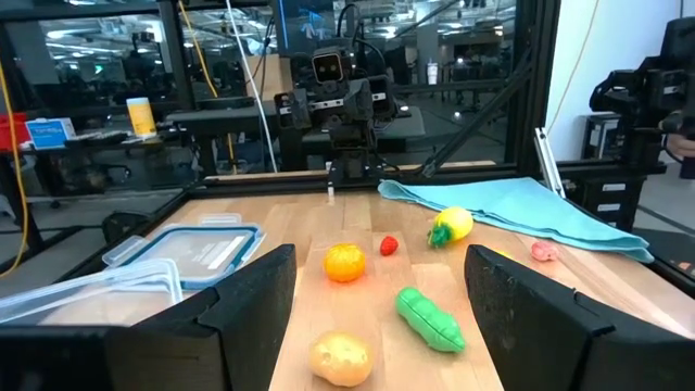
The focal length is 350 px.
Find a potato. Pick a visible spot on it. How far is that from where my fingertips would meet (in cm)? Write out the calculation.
Where the fingertips would meet: pixel (383, 260), depth ≈ 11.0 cm
Potato: pixel (341, 357), depth ≈ 27.8 cm
Forward = object depth − fingertip depth = 27.8 − 11.0 = 16.8 cm
Right of the fingertips ≈ -1.7 cm
Down from the fingertips ≈ 10.7 cm
Straight-line distance = √(forward² + right² + down²) = √(16.8² + (-1.7)² + 10.7²) = 20.0 cm
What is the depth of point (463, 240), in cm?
50.9
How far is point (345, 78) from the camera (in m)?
0.572
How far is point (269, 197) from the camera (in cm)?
74.3
